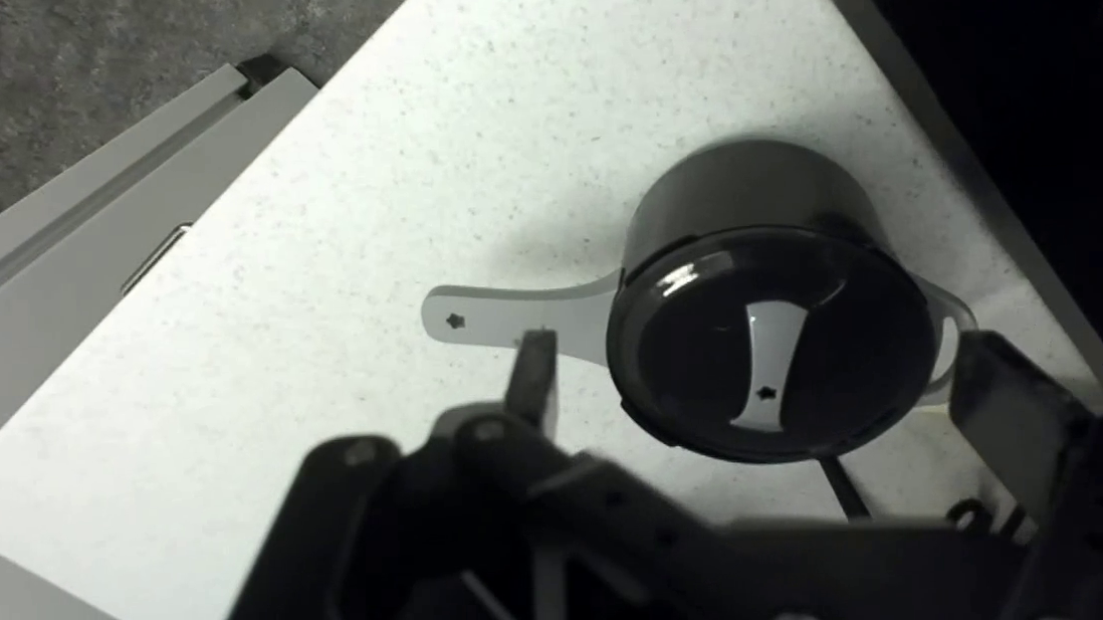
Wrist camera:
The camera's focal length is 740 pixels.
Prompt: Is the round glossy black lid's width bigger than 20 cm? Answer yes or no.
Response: No.

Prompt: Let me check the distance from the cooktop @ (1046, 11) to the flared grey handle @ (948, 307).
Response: 11.2 cm.

